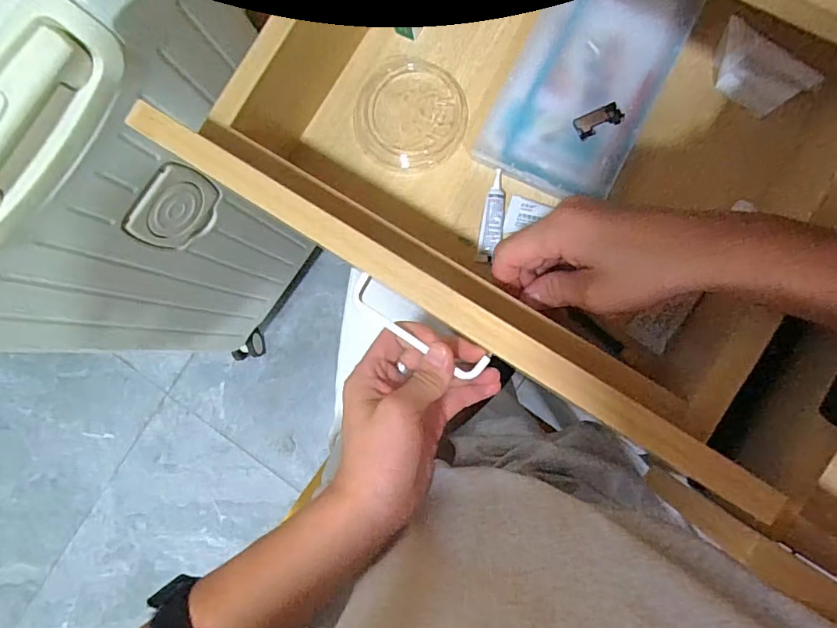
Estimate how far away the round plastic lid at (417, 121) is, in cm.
38.9
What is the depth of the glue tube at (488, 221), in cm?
36.9
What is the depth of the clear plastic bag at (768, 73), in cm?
35.7
